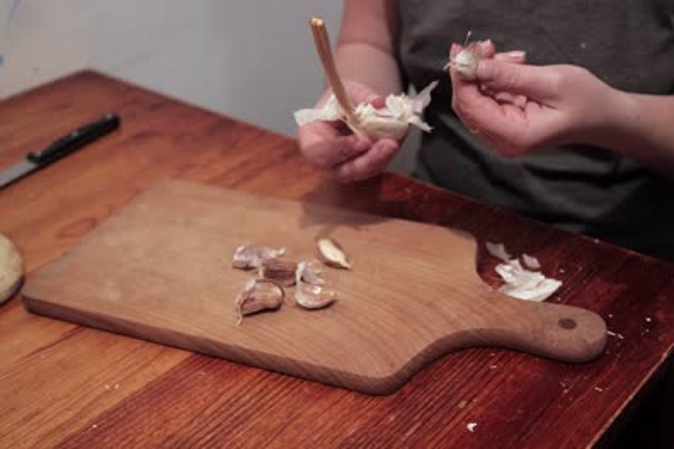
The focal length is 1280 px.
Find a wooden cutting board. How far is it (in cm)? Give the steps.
Pixel: (324, 346)
Edge pixels: (43, 269), (605, 330)
Span in pixels = sqrt((605 - 43)^2 + (330 - 269)^2) = 565 px
True span ≈ 36.0 cm
Depth = focal length * true span / span in pixels = 1280 * 36.0 / 565 = 81.6 cm
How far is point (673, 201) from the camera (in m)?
0.995
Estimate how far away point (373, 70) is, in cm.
102.6
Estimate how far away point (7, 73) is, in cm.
108.9
